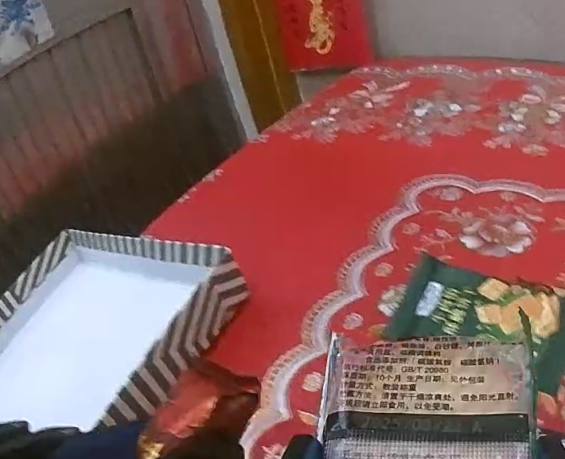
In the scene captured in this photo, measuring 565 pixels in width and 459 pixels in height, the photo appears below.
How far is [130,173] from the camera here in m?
0.677

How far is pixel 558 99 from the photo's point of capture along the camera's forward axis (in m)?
0.443

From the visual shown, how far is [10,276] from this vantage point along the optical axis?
1.796ft

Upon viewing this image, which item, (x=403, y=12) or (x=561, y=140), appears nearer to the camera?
(x=561, y=140)

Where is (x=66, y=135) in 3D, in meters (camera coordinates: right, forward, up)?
(-0.287, 0.590, 0.129)

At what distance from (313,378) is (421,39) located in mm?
552

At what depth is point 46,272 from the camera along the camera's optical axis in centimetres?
41.9

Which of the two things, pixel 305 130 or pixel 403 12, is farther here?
pixel 403 12

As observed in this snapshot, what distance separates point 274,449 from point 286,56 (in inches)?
27.13

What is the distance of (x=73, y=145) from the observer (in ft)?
1.972

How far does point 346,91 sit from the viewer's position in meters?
0.600

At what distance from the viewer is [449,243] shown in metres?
0.304

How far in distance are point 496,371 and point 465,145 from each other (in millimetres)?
332

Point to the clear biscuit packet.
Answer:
(426,409)

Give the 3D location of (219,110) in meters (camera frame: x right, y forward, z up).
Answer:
(-0.111, 0.790, 0.196)

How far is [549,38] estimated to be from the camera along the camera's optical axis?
52.7 centimetres

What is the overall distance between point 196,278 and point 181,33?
49.6cm

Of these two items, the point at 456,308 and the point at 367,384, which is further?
the point at 456,308
